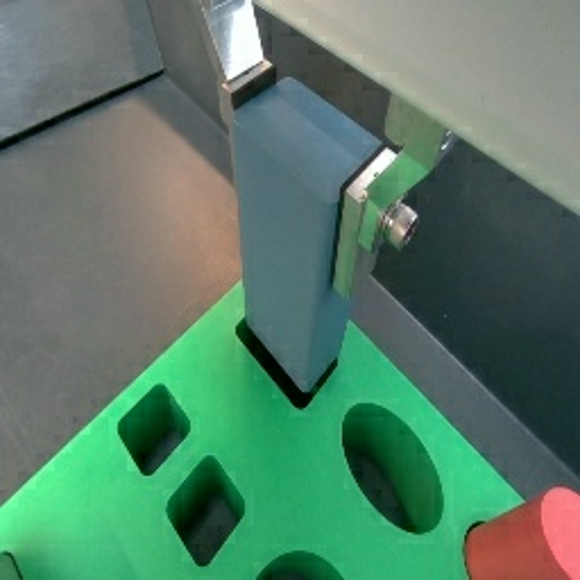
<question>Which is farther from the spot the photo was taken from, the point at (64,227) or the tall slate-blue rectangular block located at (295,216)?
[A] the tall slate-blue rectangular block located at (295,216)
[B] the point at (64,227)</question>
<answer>B</answer>
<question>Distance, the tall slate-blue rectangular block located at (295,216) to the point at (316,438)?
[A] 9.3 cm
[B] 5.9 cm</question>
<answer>A</answer>
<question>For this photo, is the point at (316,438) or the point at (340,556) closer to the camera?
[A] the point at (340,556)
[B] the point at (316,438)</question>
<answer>A</answer>
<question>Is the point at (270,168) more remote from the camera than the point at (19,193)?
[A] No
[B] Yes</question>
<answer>A</answer>
